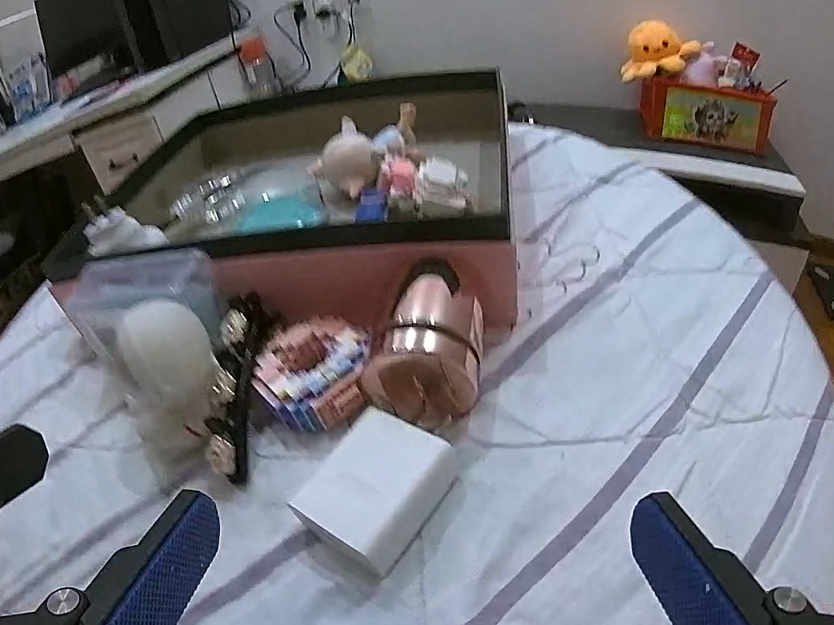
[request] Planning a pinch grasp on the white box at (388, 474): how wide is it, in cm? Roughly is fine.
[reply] 4
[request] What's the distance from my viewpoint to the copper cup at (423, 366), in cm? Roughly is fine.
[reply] 18
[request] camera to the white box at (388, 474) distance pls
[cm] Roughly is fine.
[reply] 16
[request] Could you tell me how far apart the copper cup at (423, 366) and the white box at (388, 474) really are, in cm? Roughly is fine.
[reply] 4
